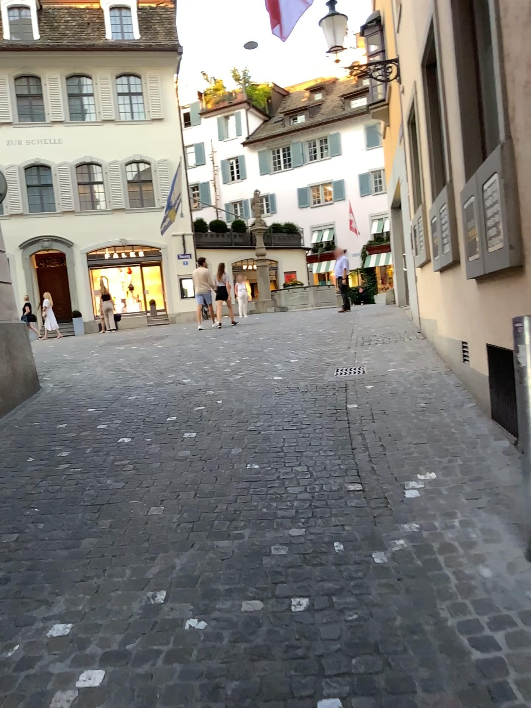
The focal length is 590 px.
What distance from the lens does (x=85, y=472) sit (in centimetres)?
421

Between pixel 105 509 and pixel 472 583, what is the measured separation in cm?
215

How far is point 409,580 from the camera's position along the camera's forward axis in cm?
254

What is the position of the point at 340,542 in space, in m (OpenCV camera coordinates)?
(0.38, 0.98, 2.94)

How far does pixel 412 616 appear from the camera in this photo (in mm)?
2293

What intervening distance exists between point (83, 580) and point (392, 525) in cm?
156

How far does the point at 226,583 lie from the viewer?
263 centimetres

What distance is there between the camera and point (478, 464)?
12.2ft

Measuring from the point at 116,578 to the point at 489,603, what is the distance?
1.65 m

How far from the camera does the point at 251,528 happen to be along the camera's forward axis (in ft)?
10.4

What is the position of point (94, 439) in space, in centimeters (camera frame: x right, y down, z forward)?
(-144, 79, 495)

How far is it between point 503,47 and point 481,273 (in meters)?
1.44

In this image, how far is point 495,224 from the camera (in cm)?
366

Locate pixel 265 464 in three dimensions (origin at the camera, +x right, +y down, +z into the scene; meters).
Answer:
(0.01, 0.82, 4.09)

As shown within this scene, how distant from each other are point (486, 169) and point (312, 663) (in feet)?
9.89

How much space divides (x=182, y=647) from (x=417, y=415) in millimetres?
3189

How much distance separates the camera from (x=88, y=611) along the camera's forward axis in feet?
8.22

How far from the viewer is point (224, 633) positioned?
2273 millimetres
